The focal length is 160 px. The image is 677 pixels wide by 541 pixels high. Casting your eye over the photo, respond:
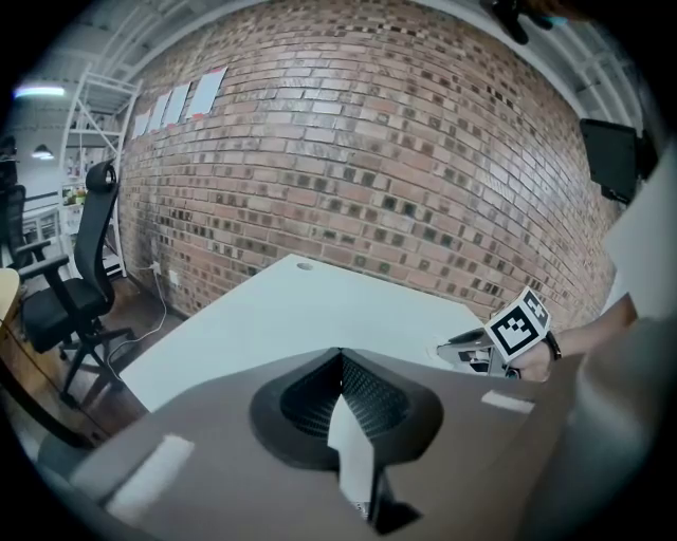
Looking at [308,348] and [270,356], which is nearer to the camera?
[270,356]

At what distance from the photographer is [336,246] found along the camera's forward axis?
612 mm

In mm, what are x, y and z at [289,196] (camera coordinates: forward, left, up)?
(570, 181, 283)

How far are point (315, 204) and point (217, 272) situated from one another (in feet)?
2.047

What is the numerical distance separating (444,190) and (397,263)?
0.337m

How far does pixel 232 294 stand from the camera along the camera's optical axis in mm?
300

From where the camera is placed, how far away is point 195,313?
2.814ft

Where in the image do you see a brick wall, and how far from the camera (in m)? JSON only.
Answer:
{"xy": [402, 159], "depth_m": 0.478}

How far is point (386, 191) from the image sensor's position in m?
0.525

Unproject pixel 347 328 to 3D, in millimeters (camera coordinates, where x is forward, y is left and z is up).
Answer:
(306, -23, -119)

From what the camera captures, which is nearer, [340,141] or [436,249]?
[340,141]

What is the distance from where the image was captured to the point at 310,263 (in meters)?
0.585

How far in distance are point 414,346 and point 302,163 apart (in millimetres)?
671

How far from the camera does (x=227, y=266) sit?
70.3cm

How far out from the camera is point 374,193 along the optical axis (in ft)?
1.749

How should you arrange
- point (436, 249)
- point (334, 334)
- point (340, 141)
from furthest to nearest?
point (436, 249), point (340, 141), point (334, 334)

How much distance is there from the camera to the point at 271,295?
1.115 ft

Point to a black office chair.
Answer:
(74, 285)

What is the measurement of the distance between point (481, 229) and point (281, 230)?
825 mm
